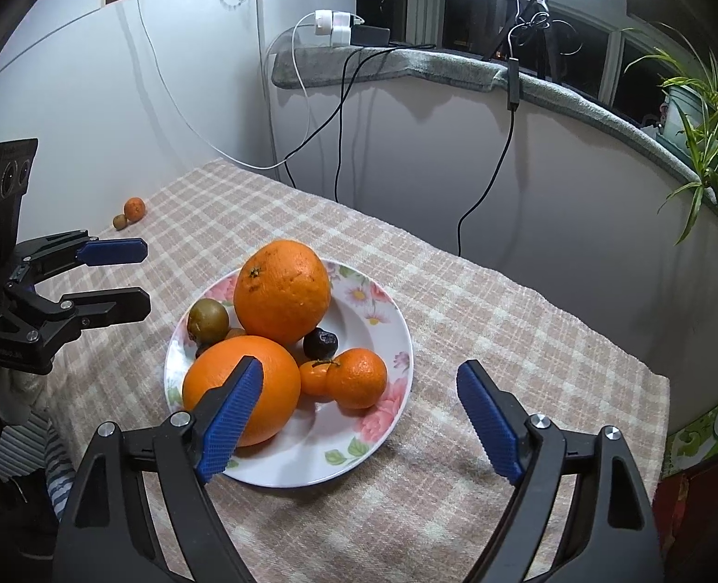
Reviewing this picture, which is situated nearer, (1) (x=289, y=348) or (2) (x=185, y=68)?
(1) (x=289, y=348)

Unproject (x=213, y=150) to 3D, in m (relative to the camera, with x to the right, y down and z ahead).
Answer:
(-0.297, -0.285, 0.476)

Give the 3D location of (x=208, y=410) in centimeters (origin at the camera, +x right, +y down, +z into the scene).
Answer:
(-4.7, 3.8, 7.6)

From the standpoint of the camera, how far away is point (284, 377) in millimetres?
149

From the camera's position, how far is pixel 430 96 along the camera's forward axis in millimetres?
323

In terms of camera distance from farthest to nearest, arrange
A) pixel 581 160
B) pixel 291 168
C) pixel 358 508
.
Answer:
pixel 291 168, pixel 581 160, pixel 358 508

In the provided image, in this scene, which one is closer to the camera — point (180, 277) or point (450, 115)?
point (180, 277)

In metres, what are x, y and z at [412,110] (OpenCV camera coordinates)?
(0.079, -0.266, 0.356)

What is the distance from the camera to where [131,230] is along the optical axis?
33.7 centimetres

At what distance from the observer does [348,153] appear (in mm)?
486

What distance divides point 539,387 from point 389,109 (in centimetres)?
41.8

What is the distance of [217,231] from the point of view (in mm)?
320

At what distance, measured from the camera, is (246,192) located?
14.88 inches

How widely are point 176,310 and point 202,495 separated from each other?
24.8cm

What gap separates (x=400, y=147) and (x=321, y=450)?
427 millimetres

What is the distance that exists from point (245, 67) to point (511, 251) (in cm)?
61.1

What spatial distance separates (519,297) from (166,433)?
0.293 meters

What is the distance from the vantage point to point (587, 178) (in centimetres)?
25.4

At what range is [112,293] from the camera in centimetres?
10.6

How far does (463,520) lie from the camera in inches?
5.21

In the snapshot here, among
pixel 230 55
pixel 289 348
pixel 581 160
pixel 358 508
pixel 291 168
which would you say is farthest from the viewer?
pixel 291 168

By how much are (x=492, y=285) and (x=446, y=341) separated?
0.087m

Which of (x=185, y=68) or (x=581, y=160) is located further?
(x=185, y=68)
